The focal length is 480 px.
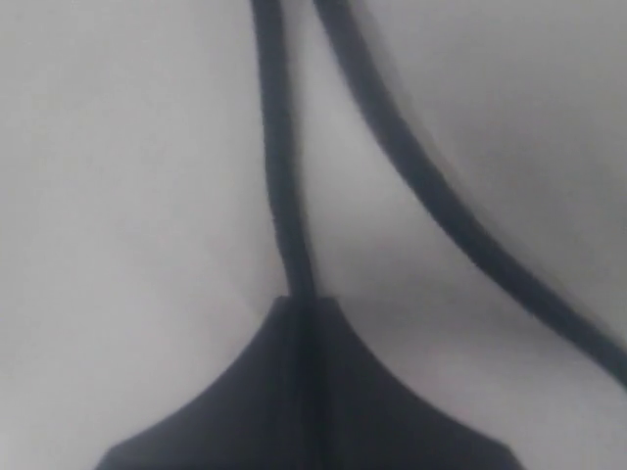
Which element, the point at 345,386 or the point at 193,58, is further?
the point at 193,58

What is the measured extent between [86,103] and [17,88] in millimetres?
21

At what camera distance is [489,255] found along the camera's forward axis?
99 millimetres

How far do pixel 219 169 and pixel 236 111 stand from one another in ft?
0.047

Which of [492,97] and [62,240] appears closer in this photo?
[492,97]

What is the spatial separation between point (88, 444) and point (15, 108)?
3.97 inches

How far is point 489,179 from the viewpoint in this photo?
0.093 meters

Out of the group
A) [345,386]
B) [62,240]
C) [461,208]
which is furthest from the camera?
[62,240]

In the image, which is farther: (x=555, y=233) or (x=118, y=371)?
(x=118, y=371)

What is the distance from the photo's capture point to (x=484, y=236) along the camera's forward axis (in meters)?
0.099

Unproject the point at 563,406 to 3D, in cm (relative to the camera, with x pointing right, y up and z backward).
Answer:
(5.3, -4.1, -10.2)

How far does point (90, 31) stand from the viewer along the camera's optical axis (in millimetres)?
111

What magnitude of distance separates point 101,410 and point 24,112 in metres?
0.087

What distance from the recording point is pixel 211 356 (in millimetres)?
127

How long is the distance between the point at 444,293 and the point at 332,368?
34 millimetres

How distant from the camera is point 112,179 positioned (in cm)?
12.1

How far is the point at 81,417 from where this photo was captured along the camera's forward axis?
0.482 ft

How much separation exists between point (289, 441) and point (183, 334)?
0.076m

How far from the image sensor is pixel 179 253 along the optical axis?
0.396ft

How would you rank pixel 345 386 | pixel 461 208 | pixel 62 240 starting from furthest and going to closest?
pixel 62 240
pixel 461 208
pixel 345 386

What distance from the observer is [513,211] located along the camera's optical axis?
94 millimetres

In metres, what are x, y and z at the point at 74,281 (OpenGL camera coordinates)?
(-0.065, -0.019, -0.134)

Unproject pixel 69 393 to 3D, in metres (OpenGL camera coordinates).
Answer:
(-0.073, -0.054, -0.146)
